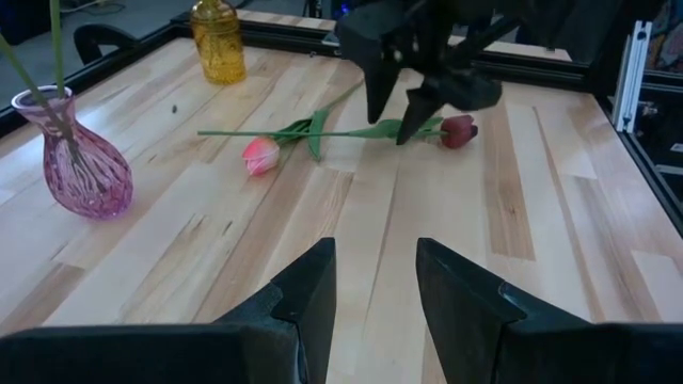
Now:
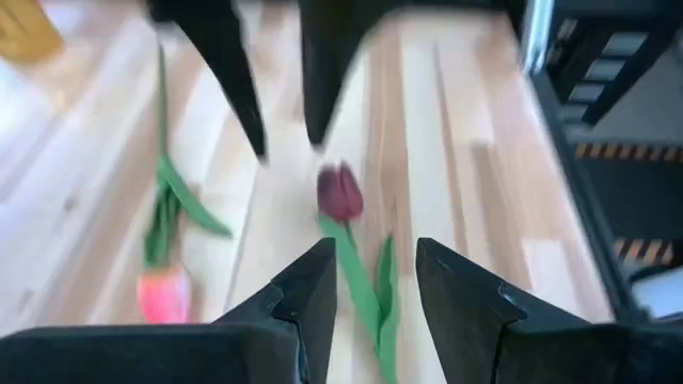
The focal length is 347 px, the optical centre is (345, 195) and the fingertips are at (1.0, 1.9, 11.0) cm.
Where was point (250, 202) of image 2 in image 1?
[391, 204]
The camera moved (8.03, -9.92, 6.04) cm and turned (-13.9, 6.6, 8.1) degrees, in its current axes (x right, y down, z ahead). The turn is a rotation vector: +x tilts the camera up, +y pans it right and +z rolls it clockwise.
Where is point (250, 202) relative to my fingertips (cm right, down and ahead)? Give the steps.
Same point in image 1: (391, 204)
Lens distortion: small
With the camera's turn undone = (391, 204) rotated by (13.9, -6.6, -8.1) degrees = (346, 115)
Parallax in x = 346 - 250 = 96 px
Pixels from centre = 346 - 345 = 1 px
Depth = (focal length * move right - pixels from centre * move ahead) / parallax = (347 * 8.03 - 1 * 6.04) / 96 = (2786.41 - 6.04) / 96 = 2780.37 / 96 = 29.0 cm
Right of the camera = (x - centre x) * depth / focal length = (250 - 345) * 29.0 / 347 = -7.9 cm
Down from the camera = (y - centre y) * depth / focal length = (202 - 195) * 29.0 / 347 = 0.6 cm
Offset = (right, down, depth) - fingertips = (-7.9, 0.6, 29.0) - (1.0, 1.9, 11.0) = (-8.9, -1.3, 18.0) cm
Would the fingertips close on that exact spot? no
